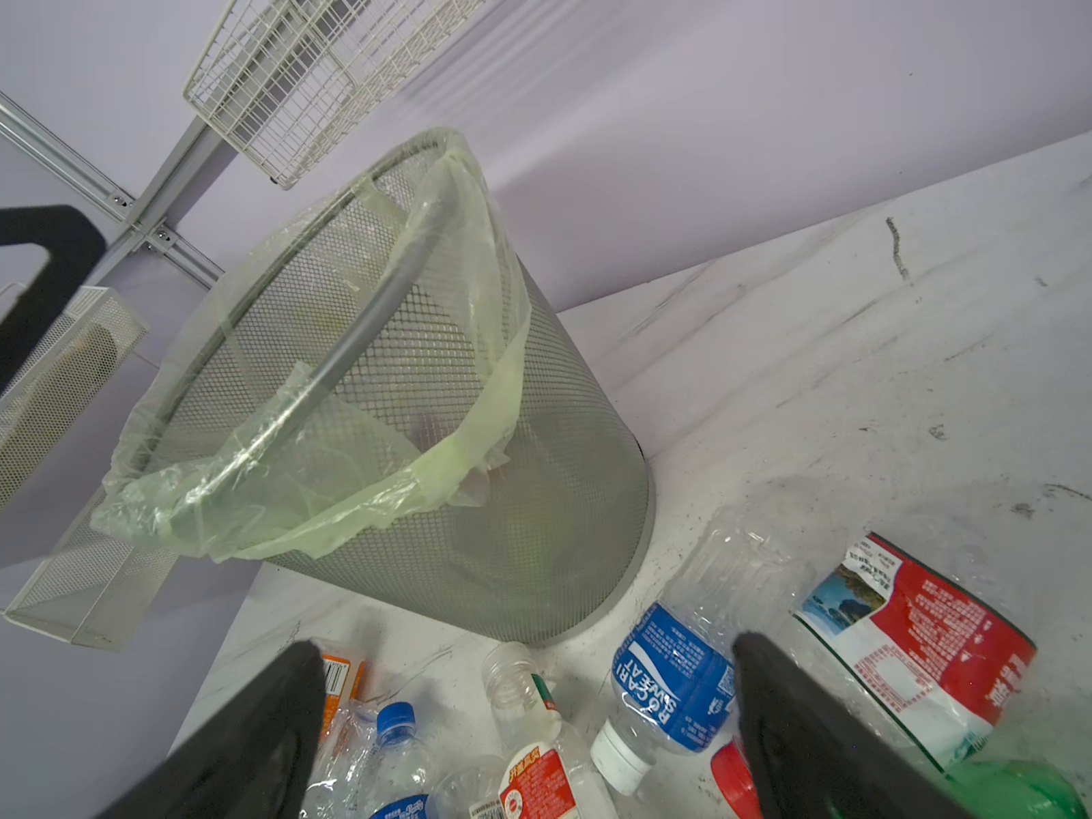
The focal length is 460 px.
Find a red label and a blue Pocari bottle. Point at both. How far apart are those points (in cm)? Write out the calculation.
Red label: at (536, 794), depth ≈ 25.5 cm
Blue Pocari bottle: at (673, 667), depth ≈ 25.1 cm
Difference across the image ≈ 10.1 cm
Depth difference = 25.5 - 25.1 = 0.4 cm
Distance = sqrt(difference across the image^2 + depth difference^2) = sqrt(10.1^2 + 0.4^2) = 10.1 cm
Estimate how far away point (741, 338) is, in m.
0.417
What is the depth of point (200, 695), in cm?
62.6
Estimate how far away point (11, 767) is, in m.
0.529
